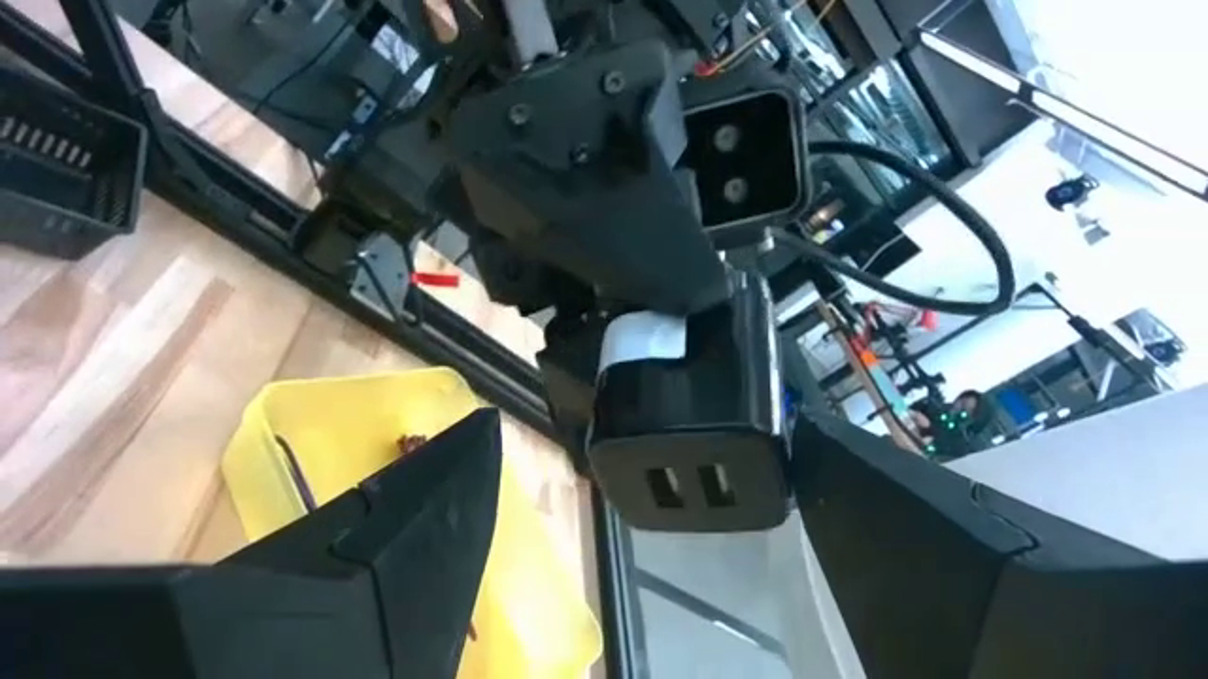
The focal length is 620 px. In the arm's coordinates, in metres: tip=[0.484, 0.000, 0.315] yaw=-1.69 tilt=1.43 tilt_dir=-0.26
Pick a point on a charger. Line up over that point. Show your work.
Charger: at (689, 453)
Where the gripper would land: (659, 440)
Gap right in the image ~ -0.002 m
Gap up in the image ~ -0.010 m
Image right, in the arm's axes = (cos(yaw), sin(yaw)) = (cos(-1.69), sin(-1.69)) = (-0.119, -0.993)
Image up, in the arm's axes = (-sin(yaw), cos(yaw)) = (0.993, -0.119)
Move = gap right * image right + gap up * image up = -0.002 * (-0.119, -0.993) + (-0.010) * (0.993, -0.119) = (-0.010, 0.003) m
Target = tip + move = (0.484, 0.000) + (-0.010, 0.003) = (0.474, 0.003) m
Length of the move = sqrt((-0.010)**2 + 0.003**2) = 0.010 m
Already lined up (within 0.02 m)? 0.010 < 0.02, so yes
